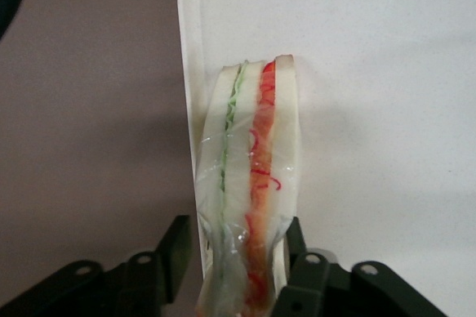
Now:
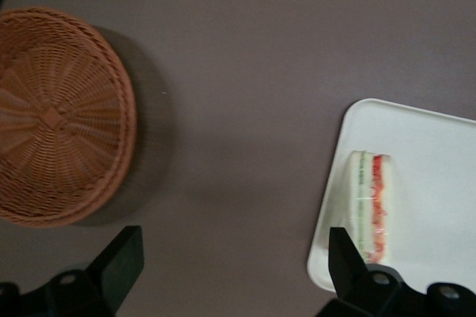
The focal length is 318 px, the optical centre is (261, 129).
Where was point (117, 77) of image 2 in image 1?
out of view
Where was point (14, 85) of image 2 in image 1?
out of view
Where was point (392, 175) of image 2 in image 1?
[314, 93]
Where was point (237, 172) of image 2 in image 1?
[48, 172]
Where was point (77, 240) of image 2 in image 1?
out of view
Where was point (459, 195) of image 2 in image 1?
[463, 94]
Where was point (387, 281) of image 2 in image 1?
on the gripper
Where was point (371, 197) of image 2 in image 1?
[250, 150]
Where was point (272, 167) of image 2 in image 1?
[98, 144]
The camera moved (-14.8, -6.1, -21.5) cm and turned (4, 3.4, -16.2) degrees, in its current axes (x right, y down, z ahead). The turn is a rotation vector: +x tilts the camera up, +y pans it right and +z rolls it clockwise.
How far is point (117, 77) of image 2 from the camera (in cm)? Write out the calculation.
In image 1: out of view, so can't triangulate
Estimated depth ≈ 40.0 cm
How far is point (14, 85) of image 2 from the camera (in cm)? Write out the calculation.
In image 1: out of view, so can't triangulate
Estimated depth ≈ 46.3 cm
